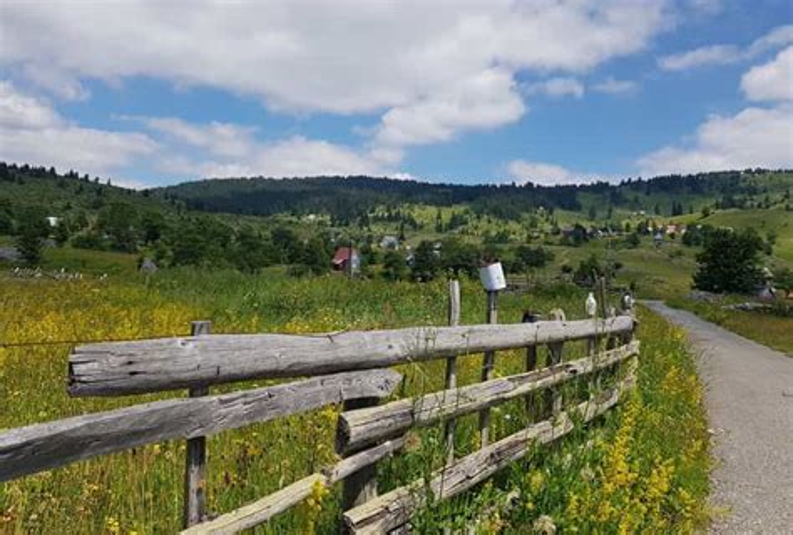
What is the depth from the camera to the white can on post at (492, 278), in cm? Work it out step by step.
Edges: (489, 263), (496, 291)
Real size across the line of sight ≈ 26.7 cm
Size in pixels = √((496 - 489)² + (291 - 263)²) = 29 px
Focal length ≈ 700 px
Depth = focal length × real size / size in pixels = 700 × 26.7 / 29 = 644.5 cm
